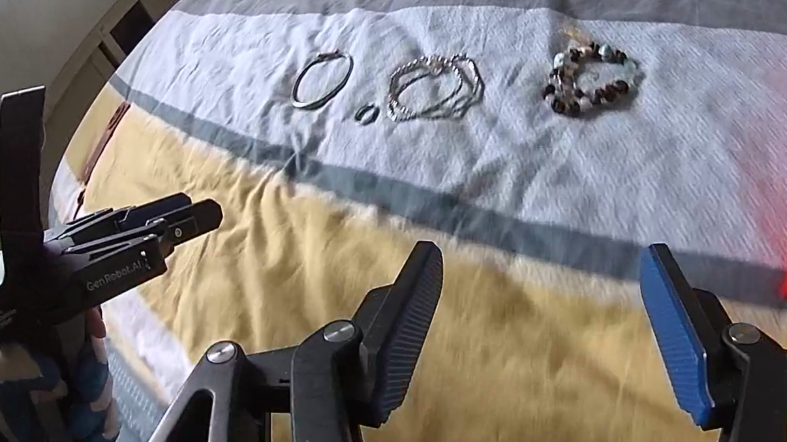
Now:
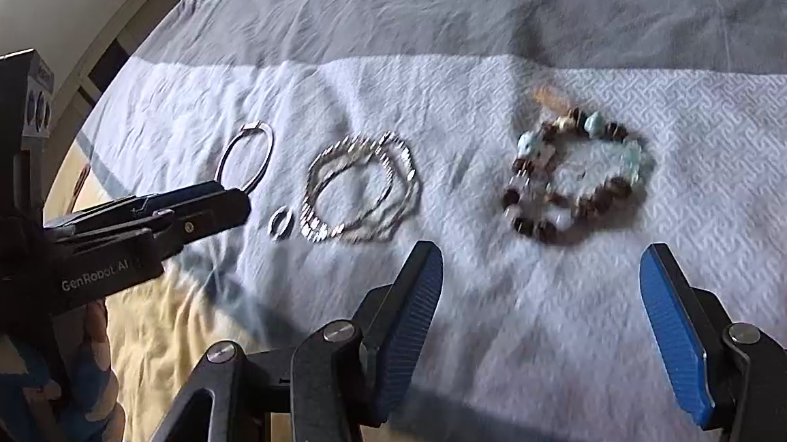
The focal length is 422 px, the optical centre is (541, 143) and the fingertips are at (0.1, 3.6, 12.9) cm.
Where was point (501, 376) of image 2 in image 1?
[543, 193]
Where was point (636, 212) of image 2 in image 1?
[631, 102]
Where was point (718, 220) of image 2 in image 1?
[684, 106]
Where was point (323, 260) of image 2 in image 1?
[409, 130]
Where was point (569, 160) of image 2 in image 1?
[588, 72]
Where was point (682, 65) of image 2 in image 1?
[665, 20]
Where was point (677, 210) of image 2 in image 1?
[658, 99]
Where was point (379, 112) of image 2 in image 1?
[446, 41]
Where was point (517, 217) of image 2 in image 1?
[553, 101]
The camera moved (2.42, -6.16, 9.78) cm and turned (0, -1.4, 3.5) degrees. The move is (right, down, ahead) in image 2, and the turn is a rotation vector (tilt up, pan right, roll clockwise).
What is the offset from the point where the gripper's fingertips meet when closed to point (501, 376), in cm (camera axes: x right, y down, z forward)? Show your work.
In image 1: (543, 193)
Lens distortion: too large to triangulate
Depth: about 14.5 cm
Right of the camera: about -1.5 cm
Down from the camera: about 9.0 cm
From the fingertips = (right, down, depth) - fingertips = (-1.5, 9.0, 14.5) - (0.1, 3.6, 12.9) = (-1.6, 5.4, 1.6) cm
Is that point where the fingertips would close? no
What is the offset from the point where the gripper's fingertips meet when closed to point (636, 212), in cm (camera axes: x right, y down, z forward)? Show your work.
In image 1: (631, 102)
Lens distortion: small
Corrected for the turn = (631, 102) rotated by (0, 1.4, -3.5) degrees = (639, 96)
Disparity in y = 96 - 212 = -116 px
Pixels from centre = 96 - 143 = -47 px
Depth = (focal length * move down - pixels from centre * move ahead) / disparity = (422 * (-6.16) - (-47) * 9.78) / (-116) = (-2599.52 - (-459.66)) / (-116) = -2139.86 / (-116) = 18.4 cm
Right of the camera: about 4.3 cm
Down from the camera: about 3.1 cm
From the fingertips = (right, down, depth) - fingertips = (4.3, 3.1, 18.4) - (0.1, 3.6, 12.9) = (4.2, -0.5, 5.5) cm
Is that point where the fingertips would close? no
